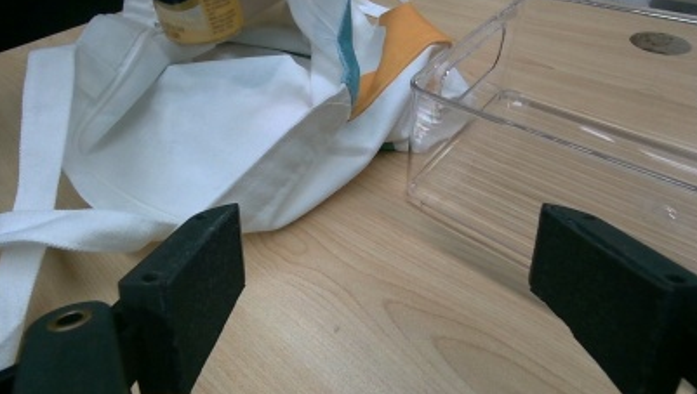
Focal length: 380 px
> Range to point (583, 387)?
~15.4 cm
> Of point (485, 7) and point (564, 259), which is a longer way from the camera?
Point (485, 7)
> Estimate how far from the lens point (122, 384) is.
~4.8 cm
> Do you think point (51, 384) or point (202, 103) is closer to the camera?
Point (51, 384)
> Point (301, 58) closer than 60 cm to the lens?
Yes
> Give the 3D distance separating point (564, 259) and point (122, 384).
~8.7 cm
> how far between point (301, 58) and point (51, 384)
~34.2 cm
